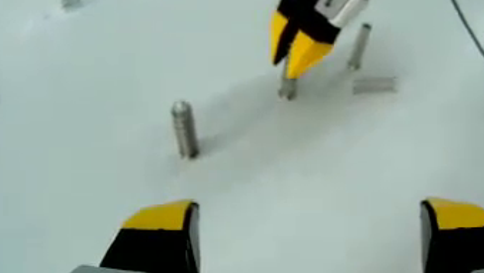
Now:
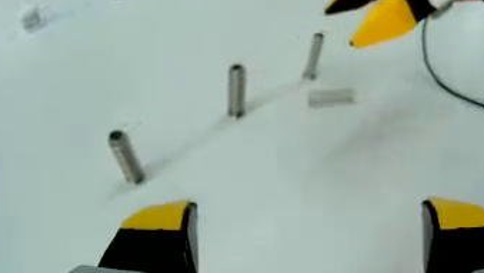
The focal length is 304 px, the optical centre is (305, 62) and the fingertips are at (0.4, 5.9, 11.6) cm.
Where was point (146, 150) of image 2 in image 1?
[202, 125]
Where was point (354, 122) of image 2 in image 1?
[393, 111]
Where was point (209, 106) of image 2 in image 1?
[257, 88]
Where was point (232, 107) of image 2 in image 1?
[282, 89]
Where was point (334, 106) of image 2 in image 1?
[376, 94]
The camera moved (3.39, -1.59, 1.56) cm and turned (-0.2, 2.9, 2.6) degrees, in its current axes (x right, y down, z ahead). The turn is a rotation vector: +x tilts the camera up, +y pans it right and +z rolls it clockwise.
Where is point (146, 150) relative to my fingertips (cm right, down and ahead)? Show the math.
In image 1: (202, 125)
Lens distortion: too large to triangulate
Depth by eye ≈ 23.5 cm
Right of the camera ≈ -14.1 cm
Down from the camera ≈ 7.8 cm
Offset = (right, down, depth) - fingertips = (-14.1, 7.8, 23.5) - (0.4, 5.9, 11.6) = (-14.5, 1.9, 11.9) cm
Would the fingertips close on that exact spot? no
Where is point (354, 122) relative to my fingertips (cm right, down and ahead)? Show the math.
In image 1: (393, 111)
Lens distortion: too large to triangulate
Depth by eye ≈ 31.1 cm
Right of the camera ≈ 5.1 cm
Down from the camera ≈ 6.3 cm
Offset = (right, down, depth) - fingertips = (5.1, 6.3, 31.1) - (0.4, 5.9, 11.6) = (4.7, 0.4, 19.5) cm
Would the fingertips close on that exact spot? no
